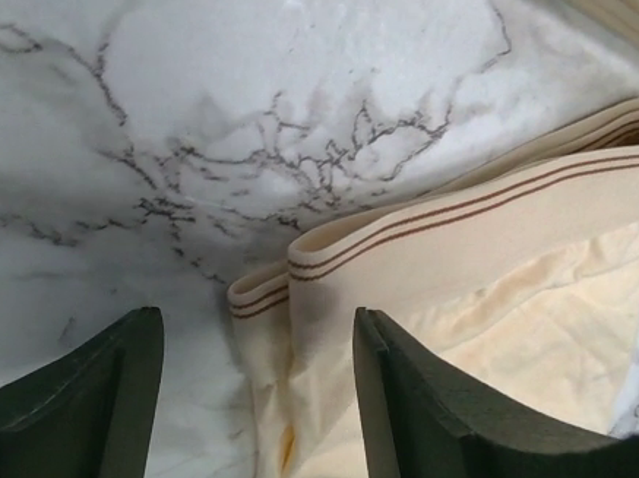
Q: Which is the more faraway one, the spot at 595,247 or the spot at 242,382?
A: the spot at 595,247
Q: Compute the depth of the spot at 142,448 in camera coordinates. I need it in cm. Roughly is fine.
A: 12 centimeters
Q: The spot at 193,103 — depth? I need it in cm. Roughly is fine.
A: 13 centimeters
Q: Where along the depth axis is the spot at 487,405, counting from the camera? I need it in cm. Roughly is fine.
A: 9 centimeters
